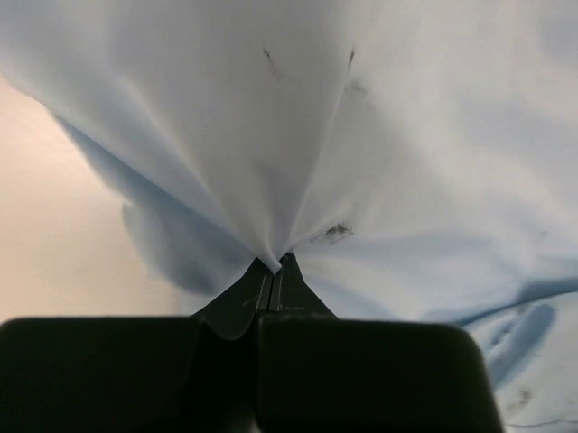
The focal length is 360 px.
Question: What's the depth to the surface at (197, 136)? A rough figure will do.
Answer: roughly 14 cm

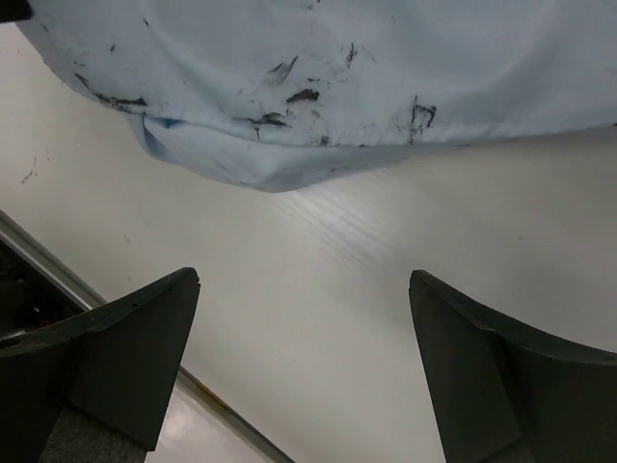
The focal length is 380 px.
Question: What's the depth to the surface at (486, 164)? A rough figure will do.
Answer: roughly 19 cm

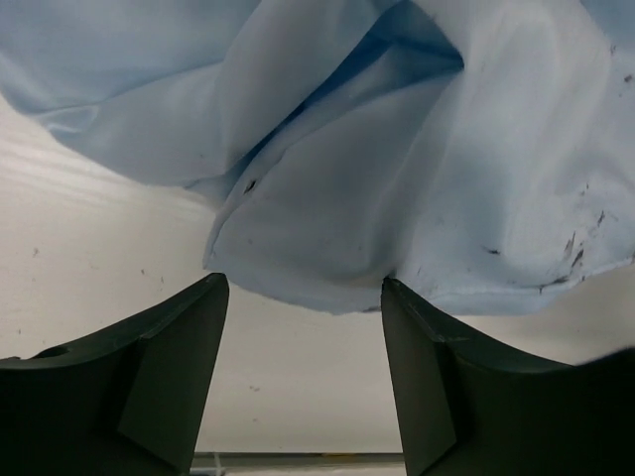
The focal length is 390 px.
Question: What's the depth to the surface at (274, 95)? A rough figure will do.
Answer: roughly 13 cm

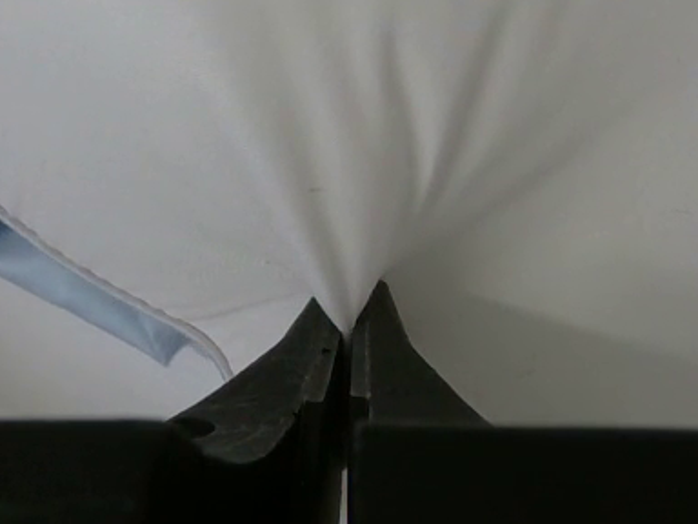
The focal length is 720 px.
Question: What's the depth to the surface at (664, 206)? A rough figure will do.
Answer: roughly 30 cm

